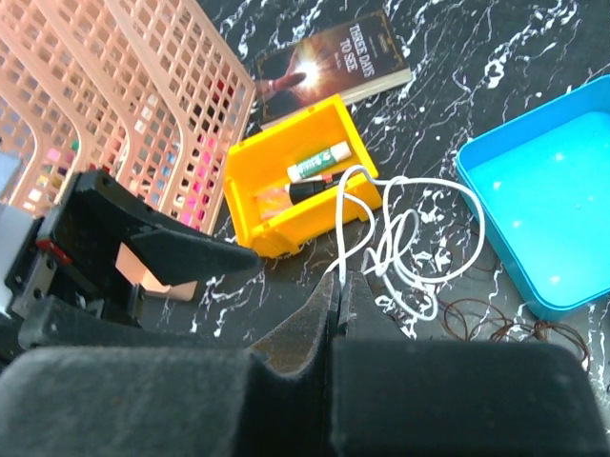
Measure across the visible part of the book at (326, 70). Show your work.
Real size ≈ 20.4 cm
Endpoints: (258, 96), (396, 45)
Size in pixels = √((396 - 258)² + (96 - 45)²) = 147 px
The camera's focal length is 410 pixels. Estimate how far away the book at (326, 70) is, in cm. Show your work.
Depth = focal length · real size / size in pixels = 410 · 20.4 / 147 = 56.9 cm
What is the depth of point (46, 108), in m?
0.546
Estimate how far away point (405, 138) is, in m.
0.504
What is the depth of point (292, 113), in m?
0.544
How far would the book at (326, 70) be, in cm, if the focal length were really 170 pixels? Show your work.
Depth = focal length · real size / size in pixels = 170 · 20.4 / 147 = 23.6 cm
